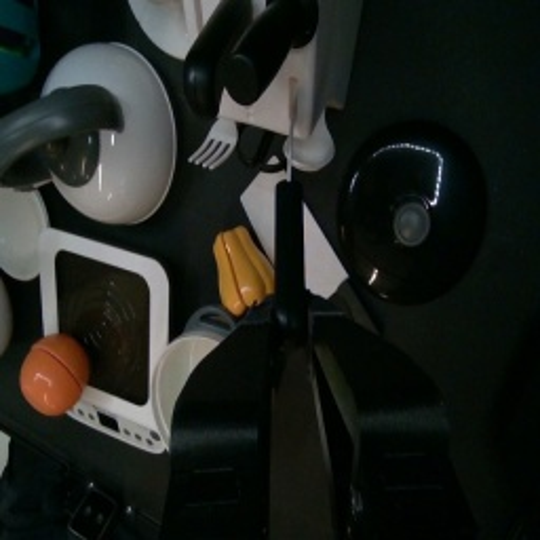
Give your best guess for how wide the black disc near (412, 201) is. Tell me briefly.
I'd estimate 0.108 m.
Depth reading at the black disc near (412, 201)? Tell me briefly.
Depth: 0.245 m.
